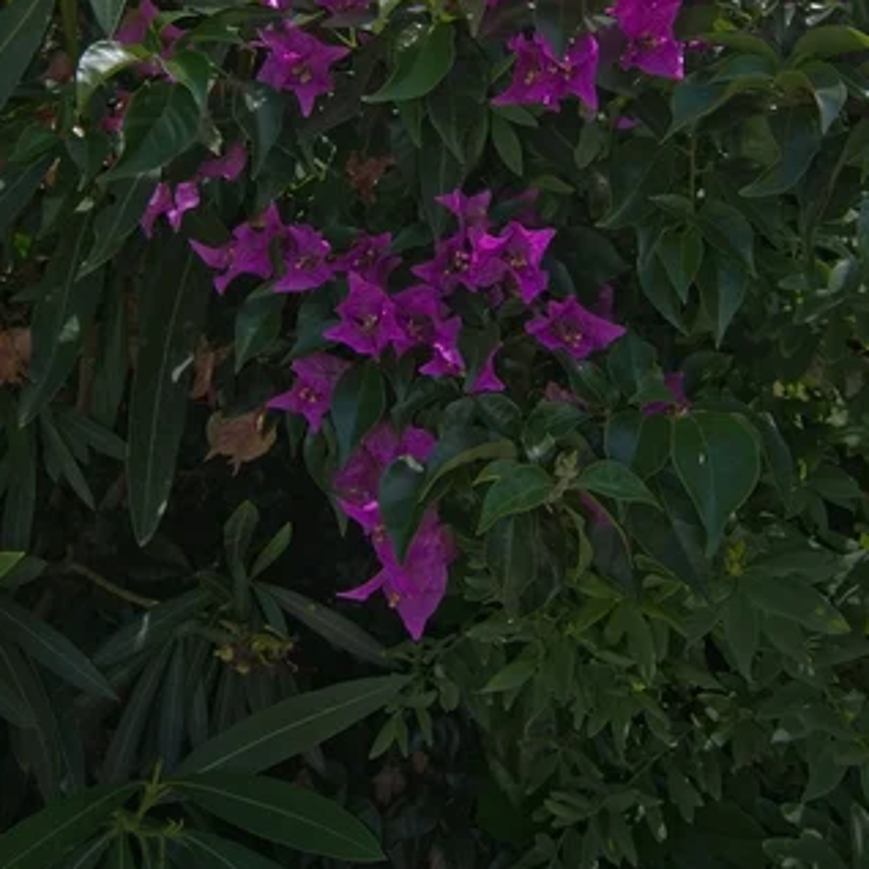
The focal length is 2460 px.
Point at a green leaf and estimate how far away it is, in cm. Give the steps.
Position in the image: (162, 375)
Opposite edges: (140, 542), (181, 236)
Span in the image = √((181 − 140)² + (542 − 236)²) = 309 px
Physical span ≈ 10.6 cm
Depth = focal length × physical span / span in the image = 2460 × 10.6 / 309 = 84.4 cm
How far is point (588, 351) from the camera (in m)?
0.79
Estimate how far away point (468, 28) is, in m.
0.77
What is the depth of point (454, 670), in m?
0.91
